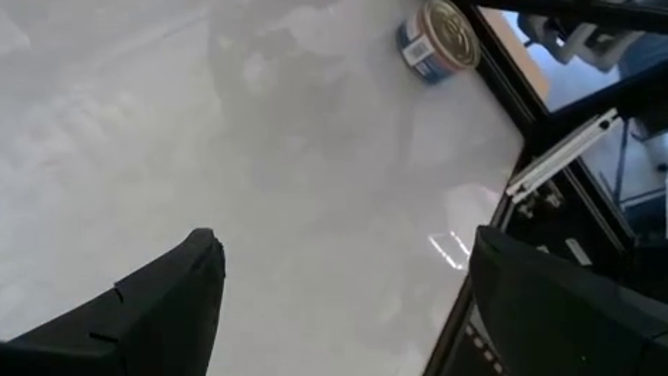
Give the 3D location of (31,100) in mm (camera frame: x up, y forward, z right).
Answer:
(47, 232, -162)

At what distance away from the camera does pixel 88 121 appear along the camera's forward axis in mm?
248

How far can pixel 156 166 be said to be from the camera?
26.6 cm

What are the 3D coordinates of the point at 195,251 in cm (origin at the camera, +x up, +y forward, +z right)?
(-1.3, 8.9, -2.8)

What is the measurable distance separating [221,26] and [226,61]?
0.031 meters

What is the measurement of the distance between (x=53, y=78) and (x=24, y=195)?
70 millimetres

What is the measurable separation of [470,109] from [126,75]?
382mm

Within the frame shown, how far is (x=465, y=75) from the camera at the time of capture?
21.66 inches

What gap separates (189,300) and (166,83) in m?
0.241

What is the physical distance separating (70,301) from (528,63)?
0.628 metres

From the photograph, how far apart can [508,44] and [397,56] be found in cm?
22.8

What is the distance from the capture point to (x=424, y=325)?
36.8cm

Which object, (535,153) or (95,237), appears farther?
(535,153)

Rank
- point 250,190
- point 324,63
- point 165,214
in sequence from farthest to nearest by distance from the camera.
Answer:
point 324,63
point 250,190
point 165,214

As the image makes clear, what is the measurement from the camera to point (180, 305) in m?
0.076

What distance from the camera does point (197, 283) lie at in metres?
0.083

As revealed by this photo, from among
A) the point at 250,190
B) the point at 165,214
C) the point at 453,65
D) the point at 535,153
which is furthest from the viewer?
the point at 535,153

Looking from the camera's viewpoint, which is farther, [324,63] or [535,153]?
[535,153]

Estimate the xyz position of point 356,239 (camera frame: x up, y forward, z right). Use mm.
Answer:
(-38, 352, 16)

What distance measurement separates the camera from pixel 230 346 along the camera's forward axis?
10.27 inches

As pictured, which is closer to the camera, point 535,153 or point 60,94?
point 60,94

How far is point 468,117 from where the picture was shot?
20.58 inches

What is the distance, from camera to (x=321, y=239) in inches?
12.96
